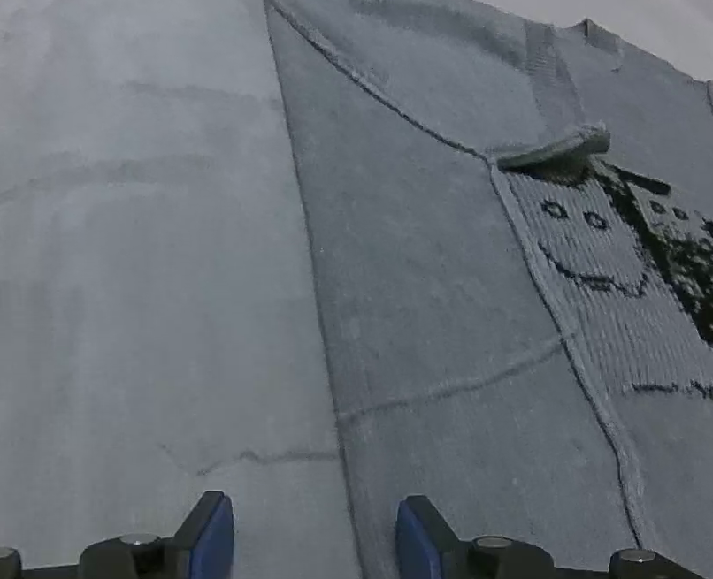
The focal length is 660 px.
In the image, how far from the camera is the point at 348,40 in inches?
13.22

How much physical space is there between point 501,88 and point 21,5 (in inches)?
10.75

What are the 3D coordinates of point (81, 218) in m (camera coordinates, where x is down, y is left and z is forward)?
(-0.027, 0.097, 0.220)

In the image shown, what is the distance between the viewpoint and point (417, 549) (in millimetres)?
115

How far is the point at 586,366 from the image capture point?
0.226 meters

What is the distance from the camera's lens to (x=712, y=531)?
19.6 centimetres

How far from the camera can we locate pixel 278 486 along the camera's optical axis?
0.572ft

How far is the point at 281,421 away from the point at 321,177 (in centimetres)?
11.0

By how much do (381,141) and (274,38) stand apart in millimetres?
98

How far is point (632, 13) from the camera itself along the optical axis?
0.574m

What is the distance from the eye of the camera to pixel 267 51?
326mm

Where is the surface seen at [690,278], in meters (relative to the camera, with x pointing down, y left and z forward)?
(-0.009, -0.161, 0.289)

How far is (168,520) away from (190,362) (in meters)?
0.051

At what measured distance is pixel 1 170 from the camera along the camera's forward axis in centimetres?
22.6

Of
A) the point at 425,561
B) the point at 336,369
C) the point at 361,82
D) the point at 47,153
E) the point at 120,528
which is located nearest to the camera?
the point at 425,561

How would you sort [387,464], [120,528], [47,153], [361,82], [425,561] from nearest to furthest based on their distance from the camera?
[425,561]
[120,528]
[387,464]
[47,153]
[361,82]

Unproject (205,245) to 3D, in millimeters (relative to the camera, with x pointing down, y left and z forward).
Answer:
(-16, 52, 226)

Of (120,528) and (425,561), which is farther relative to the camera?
(120,528)

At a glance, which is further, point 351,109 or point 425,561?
point 351,109

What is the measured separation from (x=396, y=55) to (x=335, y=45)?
34 millimetres

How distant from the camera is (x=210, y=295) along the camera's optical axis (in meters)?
0.212

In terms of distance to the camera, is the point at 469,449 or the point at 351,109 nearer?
the point at 469,449

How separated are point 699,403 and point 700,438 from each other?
0.017 meters
